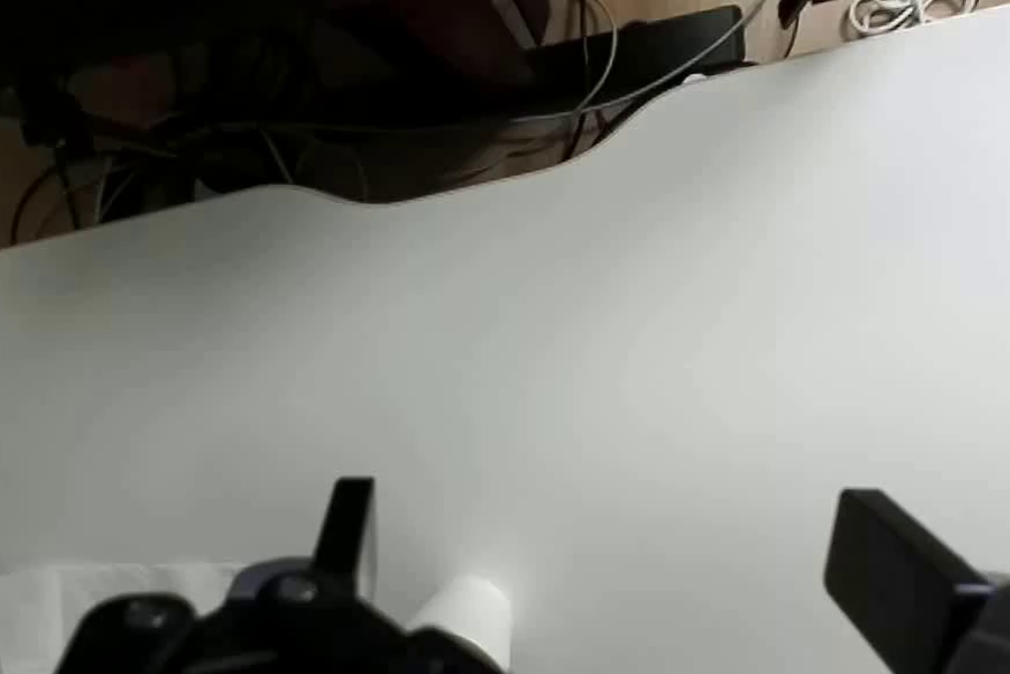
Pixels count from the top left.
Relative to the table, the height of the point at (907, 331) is 0.0 cm.
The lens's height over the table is 54.0 cm.
